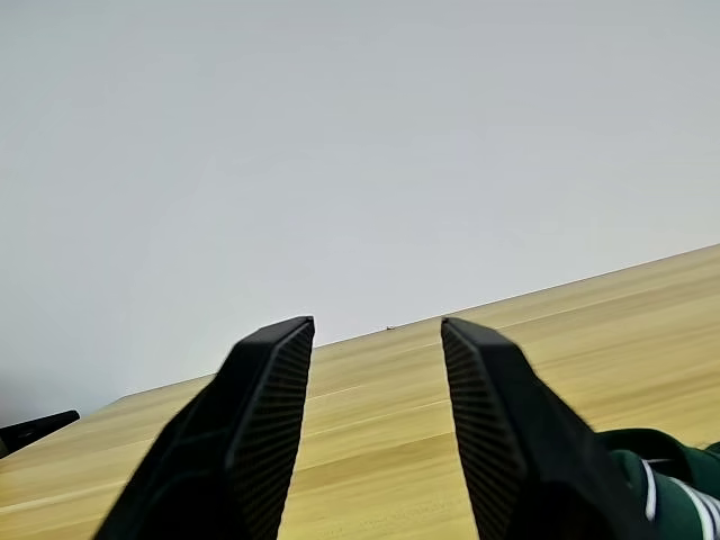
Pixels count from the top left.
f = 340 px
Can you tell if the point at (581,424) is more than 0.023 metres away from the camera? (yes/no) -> Yes
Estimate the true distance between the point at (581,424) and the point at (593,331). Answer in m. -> About 0.486 metres
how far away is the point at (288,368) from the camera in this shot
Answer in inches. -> About 3.0 inches
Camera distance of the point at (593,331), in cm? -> About 46.0 centimetres
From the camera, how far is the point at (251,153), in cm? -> About 67.4 centimetres
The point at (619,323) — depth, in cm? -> About 46.3 centimetres
